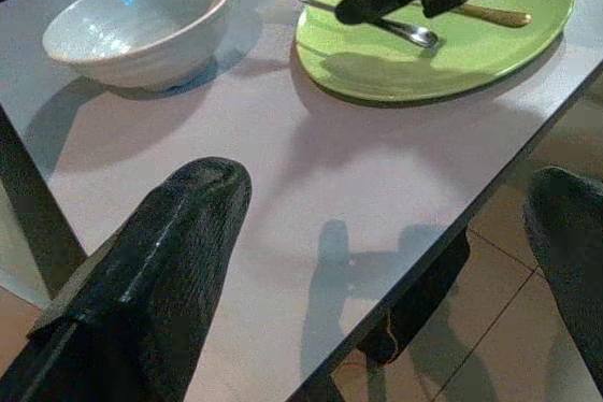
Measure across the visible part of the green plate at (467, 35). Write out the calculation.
Physical size ≈ 20.4 cm
Edges: (302, 65), (567, 18)
Size in the image = sqrt((567 - 302)^2 + (65 - 18)^2) = 269 px
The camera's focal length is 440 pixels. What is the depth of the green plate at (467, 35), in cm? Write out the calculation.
Depth = focal length * physical size / size in the image = 440 * 20.4 / 269 = 33.4 cm
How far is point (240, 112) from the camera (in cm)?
33.5
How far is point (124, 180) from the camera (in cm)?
30.5
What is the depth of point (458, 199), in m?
0.25
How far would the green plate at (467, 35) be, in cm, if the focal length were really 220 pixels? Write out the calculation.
Depth = focal length * physical size / size in the image = 220 * 20.4 / 269 = 16.7 cm
